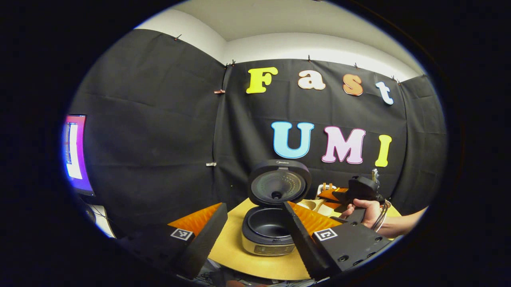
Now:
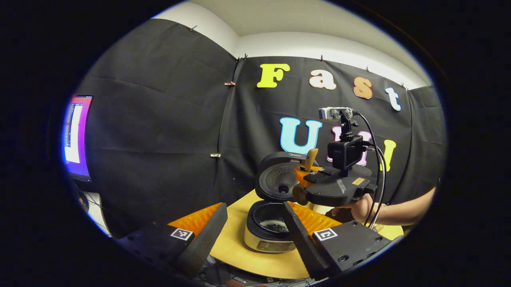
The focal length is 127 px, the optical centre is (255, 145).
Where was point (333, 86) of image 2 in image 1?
[323, 86]
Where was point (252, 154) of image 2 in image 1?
[247, 160]
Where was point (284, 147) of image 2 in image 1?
[278, 152]
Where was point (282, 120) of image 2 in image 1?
[273, 125]
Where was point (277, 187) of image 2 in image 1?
[270, 194]
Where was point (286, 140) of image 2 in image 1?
[279, 144]
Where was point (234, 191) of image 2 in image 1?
[233, 197]
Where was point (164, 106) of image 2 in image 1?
[156, 120]
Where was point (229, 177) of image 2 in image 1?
[226, 185]
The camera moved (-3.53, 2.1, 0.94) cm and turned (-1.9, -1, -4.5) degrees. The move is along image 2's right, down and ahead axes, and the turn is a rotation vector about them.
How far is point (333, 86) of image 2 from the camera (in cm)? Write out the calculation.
Same point in image 1: (323, 86)
Lens distortion: too large to triangulate
Depth by eye ≈ 82.7 cm
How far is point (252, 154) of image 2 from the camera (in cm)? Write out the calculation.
Same point in image 1: (247, 160)
Lens distortion: small
With the camera's turn undone = (247, 160) rotated by (1.9, 1, 4.5) degrees = (248, 155)
Shift in x = 248 - 252 = -4 px, too small to triangulate
Depth by eye ≈ 108.3 cm
